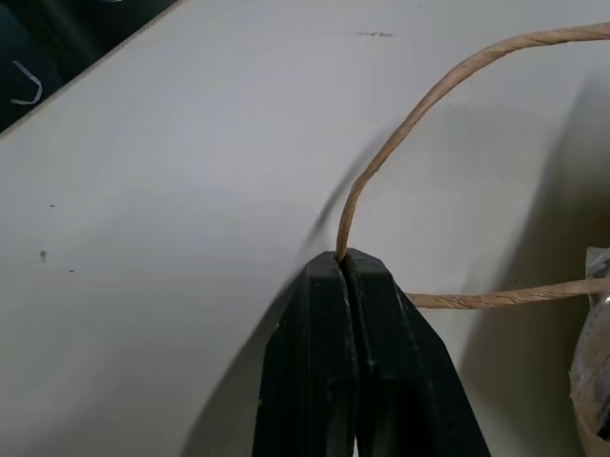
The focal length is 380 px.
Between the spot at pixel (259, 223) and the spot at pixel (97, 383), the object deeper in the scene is the spot at pixel (259, 223).
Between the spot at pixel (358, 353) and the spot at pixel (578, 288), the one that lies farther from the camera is the spot at pixel (578, 288).
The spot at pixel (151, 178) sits 0.092 metres from the camera.
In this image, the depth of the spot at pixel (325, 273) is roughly 0.079 metres.
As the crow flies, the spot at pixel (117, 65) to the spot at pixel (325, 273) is 0.076 metres.
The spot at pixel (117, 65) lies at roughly 0.096 metres from the camera.
